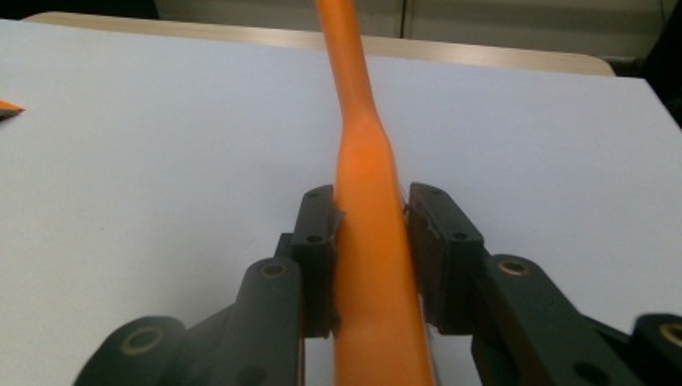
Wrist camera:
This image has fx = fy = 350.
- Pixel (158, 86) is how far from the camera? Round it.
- Pixel (158, 86) appears at a camera distance of 0.32 metres.
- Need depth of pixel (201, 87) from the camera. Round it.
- The estimated depth of pixel (201, 87) from the camera is 0.31 metres.
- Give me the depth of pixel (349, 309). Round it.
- From the lens, pixel (349, 309) is about 0.08 metres away.
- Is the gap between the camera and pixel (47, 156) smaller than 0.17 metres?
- No.
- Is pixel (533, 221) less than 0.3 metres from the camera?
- Yes.
